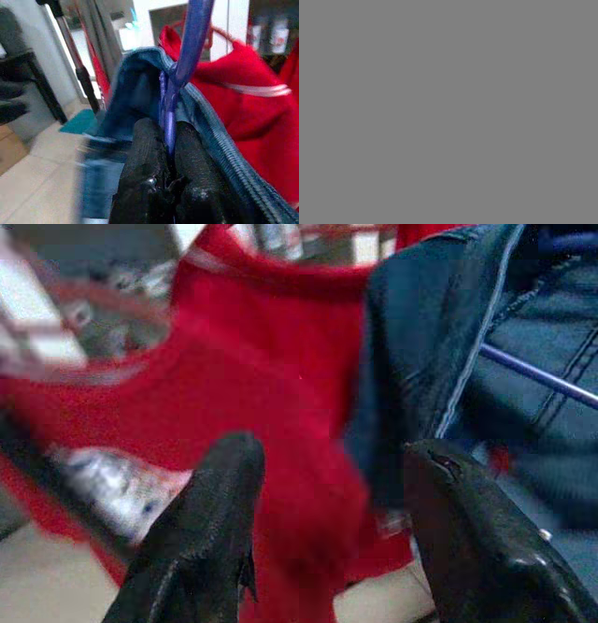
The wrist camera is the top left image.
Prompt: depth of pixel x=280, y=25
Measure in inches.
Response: roughly 25.7 inches

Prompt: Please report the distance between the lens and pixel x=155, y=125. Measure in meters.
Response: roughly 0.080 meters

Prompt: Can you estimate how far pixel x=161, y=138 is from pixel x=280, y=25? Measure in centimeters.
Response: roughly 79.9 centimeters

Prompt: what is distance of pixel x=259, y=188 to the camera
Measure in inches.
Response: roughly 2.6 inches

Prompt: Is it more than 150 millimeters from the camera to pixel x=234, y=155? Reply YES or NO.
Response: NO

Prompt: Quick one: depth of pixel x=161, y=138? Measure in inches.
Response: roughly 2.9 inches

